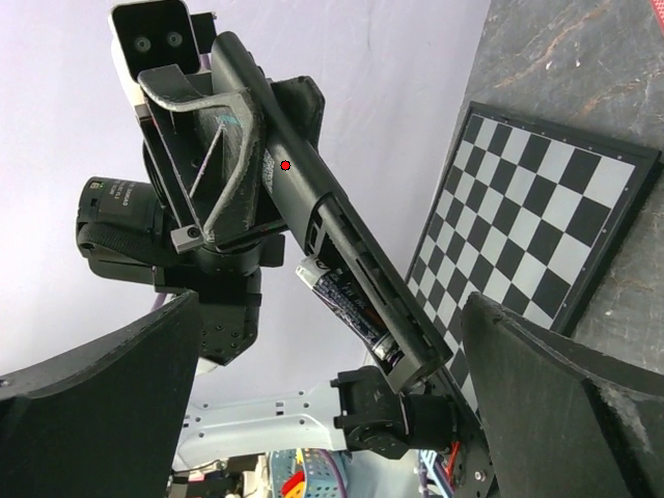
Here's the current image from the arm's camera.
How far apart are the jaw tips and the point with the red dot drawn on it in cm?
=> 4.9
